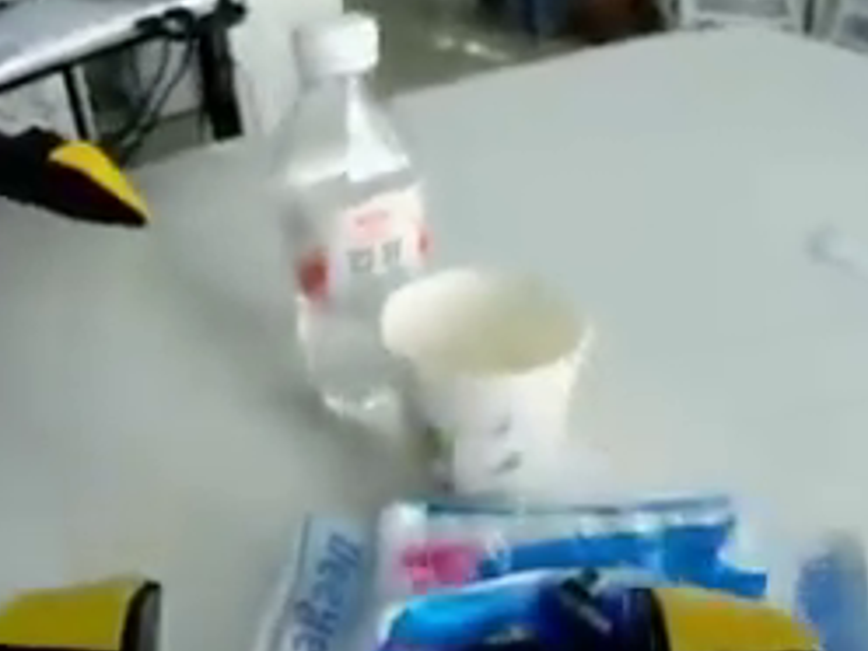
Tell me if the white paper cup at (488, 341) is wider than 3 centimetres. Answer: Yes.
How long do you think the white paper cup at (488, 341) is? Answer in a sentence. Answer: Measured along its longest side, the white paper cup at (488, 341) is about 8.6 centimetres.
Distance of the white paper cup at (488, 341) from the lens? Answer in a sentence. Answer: The z-distance from the camera to the white paper cup at (488, 341) is 29.1 centimetres.
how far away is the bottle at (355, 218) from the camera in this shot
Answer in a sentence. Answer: Measured from the camera, the bottle at (355, 218) is 28.2 centimetres away.
